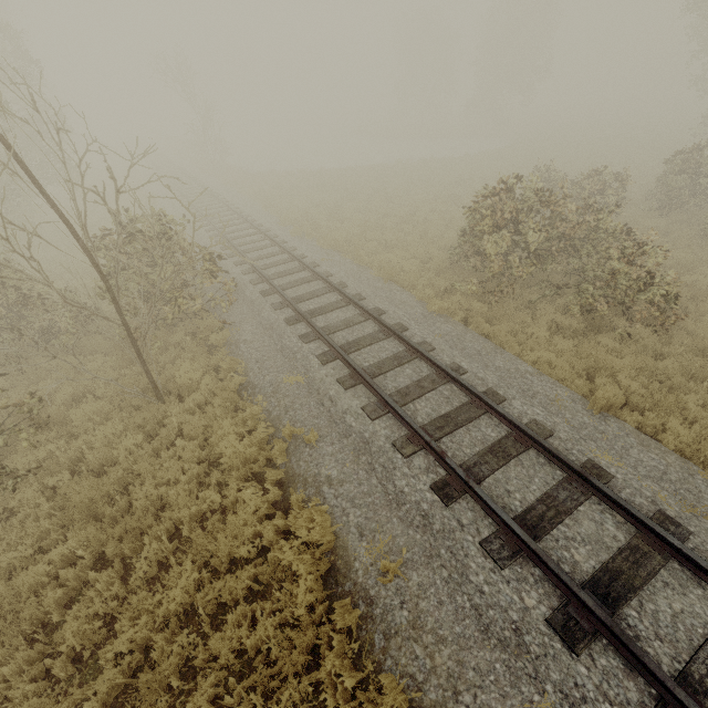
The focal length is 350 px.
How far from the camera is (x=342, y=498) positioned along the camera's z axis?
5.76 m

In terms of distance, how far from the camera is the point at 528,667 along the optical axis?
156 inches

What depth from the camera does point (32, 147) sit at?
18156 mm

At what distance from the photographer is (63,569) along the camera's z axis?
5594mm

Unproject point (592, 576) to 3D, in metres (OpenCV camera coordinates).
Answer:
(3.01, 2.81, 4.47)

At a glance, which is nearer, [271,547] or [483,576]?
[483,576]

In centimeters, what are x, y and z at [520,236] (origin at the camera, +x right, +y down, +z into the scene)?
(494, -350, 1051)

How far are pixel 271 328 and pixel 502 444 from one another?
257 inches

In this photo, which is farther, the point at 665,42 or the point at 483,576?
the point at 665,42

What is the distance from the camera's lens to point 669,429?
6.59 m

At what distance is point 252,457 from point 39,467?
387 cm

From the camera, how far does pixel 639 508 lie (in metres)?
5.16

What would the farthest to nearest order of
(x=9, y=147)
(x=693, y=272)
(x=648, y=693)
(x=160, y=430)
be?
(x=693, y=272), (x=160, y=430), (x=9, y=147), (x=648, y=693)

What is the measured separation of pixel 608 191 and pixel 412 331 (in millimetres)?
11083

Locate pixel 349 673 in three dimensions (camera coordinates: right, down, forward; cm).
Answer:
(-6, 388, 430)

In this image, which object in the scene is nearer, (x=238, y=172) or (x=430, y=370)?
(x=430, y=370)

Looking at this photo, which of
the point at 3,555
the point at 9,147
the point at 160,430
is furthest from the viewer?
the point at 160,430

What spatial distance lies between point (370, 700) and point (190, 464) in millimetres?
4695

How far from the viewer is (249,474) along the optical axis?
673 centimetres

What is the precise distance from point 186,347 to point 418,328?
632 cm

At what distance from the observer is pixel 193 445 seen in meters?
7.10
